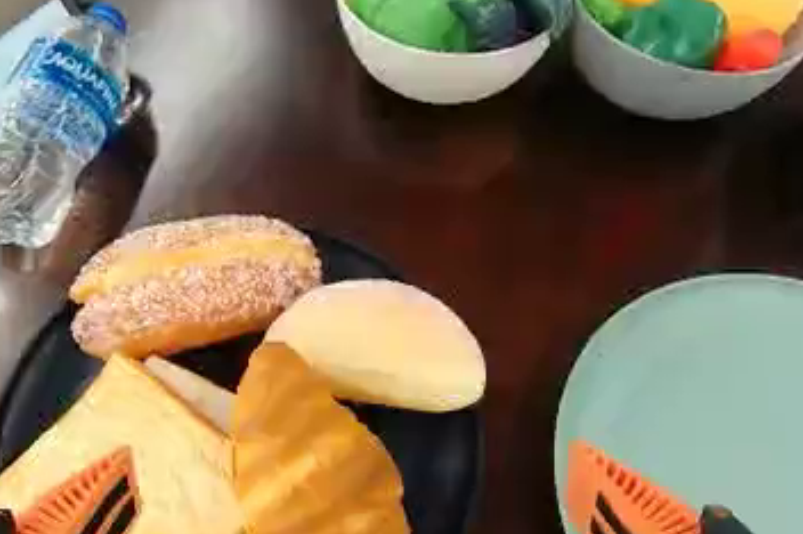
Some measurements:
Is the bun more than 0.1 meters in width? Write 1 for yes and 0 for no.
Answer:
0
Whats the length of the bun
Answer:
Approximately 0.108 meters.
Report the depth value at the black plate.
Answer:
Close to 0.285 meters.
Depth estimate for the bun, please.
Answer:
Roughly 0.264 meters from the viewpoint.
